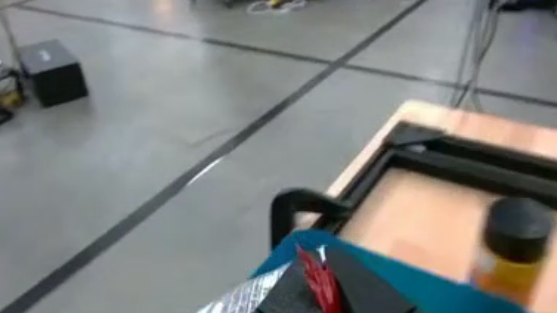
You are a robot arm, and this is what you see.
Question: Could you figure out which of the point at column 0, row 266 and the point at column 302, row 30 is farther away?
Answer: The point at column 302, row 30.

Question: Which is the more faraway one, the point at column 324, row 67 or the point at column 426, row 12?
Answer: The point at column 426, row 12.

Question: How far away does the point at column 507, row 40 sit from the point where this was shot?
Answer: About 3.28 meters.

Question: Compute the depth difference, the point at column 213, row 43 minus the point at column 52, row 226.
Answer: About 1.67 meters.

Question: If you stretched a string from the point at column 52, row 226 straight to the point at column 507, row 40, how long would it be?
Answer: About 3.01 meters.

Question: If you stretched a string from the point at column 302, row 30 straight to the point at column 426, row 12, how long would it be?
Answer: About 1.05 meters.

